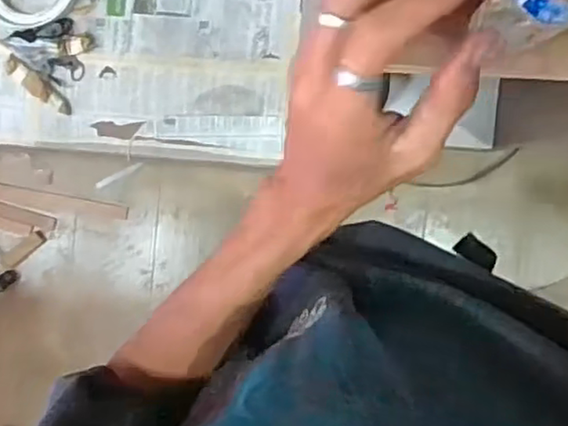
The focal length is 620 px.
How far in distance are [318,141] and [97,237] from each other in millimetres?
1297

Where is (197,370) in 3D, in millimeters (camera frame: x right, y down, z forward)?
(-59, 105, 409)

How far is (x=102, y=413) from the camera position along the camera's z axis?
1.157ft

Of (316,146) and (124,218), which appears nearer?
(316,146)

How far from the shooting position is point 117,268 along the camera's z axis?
1525 mm

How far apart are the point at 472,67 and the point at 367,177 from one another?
0.066 m

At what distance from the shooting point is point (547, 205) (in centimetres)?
146.7

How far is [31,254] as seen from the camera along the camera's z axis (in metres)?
1.499

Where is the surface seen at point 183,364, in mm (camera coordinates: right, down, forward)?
(-68, 100, 404)

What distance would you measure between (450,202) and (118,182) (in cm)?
76.2

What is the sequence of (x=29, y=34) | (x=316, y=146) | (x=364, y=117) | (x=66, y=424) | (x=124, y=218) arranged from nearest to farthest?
(x=364, y=117) < (x=316, y=146) < (x=66, y=424) < (x=29, y=34) < (x=124, y=218)

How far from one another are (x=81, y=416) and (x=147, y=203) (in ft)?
3.882

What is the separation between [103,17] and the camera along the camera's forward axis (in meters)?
1.067

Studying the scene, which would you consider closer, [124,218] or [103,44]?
[103,44]

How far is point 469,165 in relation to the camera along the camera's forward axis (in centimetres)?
150.1

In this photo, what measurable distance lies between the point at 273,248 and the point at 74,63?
33.55 inches

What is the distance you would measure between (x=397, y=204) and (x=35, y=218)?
2.932 ft

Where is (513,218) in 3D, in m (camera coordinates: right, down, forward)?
(0.472, 0.013, 1.438)

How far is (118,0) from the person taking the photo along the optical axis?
1.065 metres

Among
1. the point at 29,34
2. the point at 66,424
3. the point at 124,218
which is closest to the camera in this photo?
the point at 66,424

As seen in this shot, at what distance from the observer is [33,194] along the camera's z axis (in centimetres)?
152.3

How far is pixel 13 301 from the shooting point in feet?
4.965
